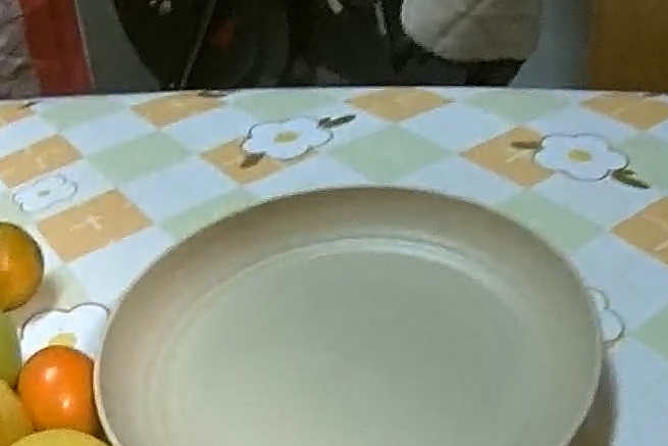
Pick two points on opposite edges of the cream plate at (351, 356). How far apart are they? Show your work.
Physical span ≈ 19.4 cm
Edges: (96, 385), (604, 347)
Apparent span = √((604 - 96)² + (385 - 347)²) = 509 px
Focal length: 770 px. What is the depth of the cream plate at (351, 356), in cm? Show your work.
Depth = focal length · physical span / apparent span = 770 · 19.4 / 509 = 29.3 cm
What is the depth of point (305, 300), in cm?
34.0
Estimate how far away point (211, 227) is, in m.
0.36
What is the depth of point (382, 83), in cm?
115.2
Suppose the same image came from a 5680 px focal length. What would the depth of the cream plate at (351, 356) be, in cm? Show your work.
Depth = focal length · physical span / apparent span = 5680 · 19.4 / 509 = 216.5 cm
